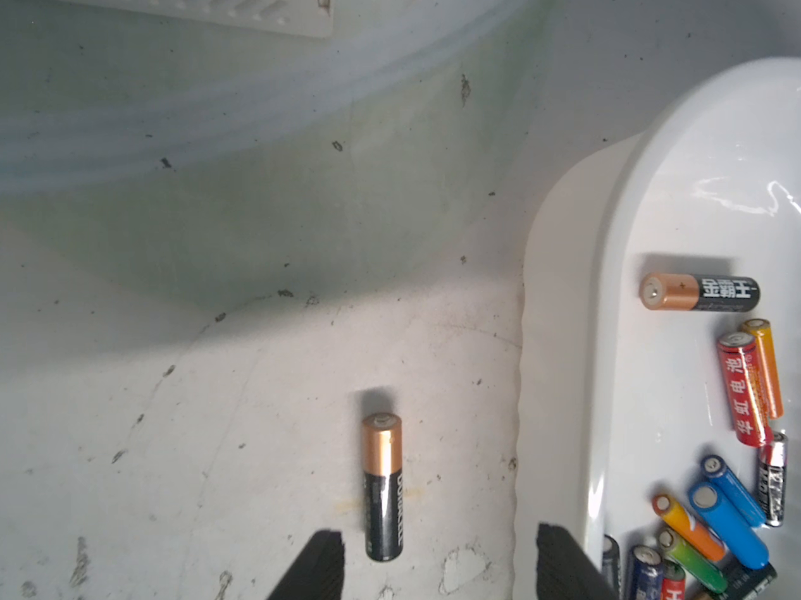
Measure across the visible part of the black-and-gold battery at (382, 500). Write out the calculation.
Real span ≈ 5.1 cm
Edge pixels: (381, 412), (384, 562)
Span in the image = √((384 - 381)² + (562 - 412)²) = 150 px
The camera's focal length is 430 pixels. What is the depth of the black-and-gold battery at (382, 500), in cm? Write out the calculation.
Depth = focal length · real span / span in the image = 430 · 5.1 / 150 = 14.6 cm
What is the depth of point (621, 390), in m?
0.177
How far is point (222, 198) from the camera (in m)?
0.132
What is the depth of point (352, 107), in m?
0.137
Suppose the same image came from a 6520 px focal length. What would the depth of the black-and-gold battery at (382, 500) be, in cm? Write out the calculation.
Depth = focal length · real span / span in the image = 6520 · 5.1 / 150 = 221.7 cm
